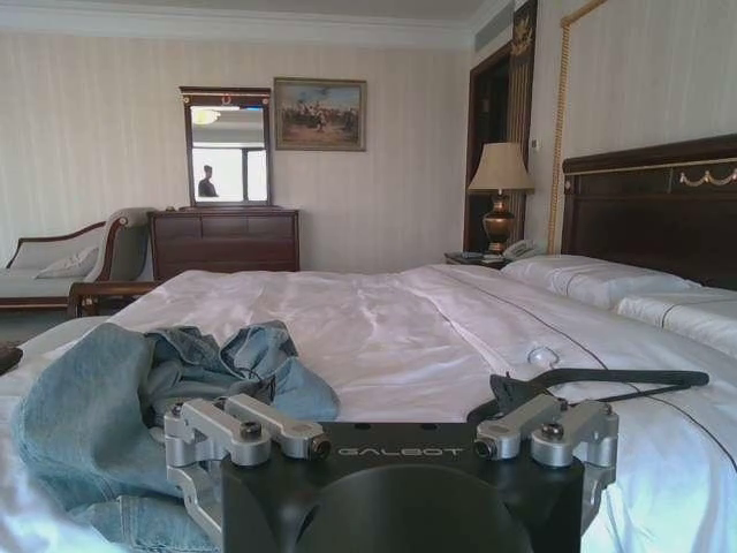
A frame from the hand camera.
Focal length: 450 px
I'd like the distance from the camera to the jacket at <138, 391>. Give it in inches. About 25.8 in.
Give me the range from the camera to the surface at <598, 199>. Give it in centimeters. Its depth is about 228.0 cm.
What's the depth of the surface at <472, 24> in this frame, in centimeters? 393.3 cm, roughly.
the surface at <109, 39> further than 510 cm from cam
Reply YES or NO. NO
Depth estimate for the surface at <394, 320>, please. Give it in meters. The surface at <394, 320> sits about 1.351 m away.
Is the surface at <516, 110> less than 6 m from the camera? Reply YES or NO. YES
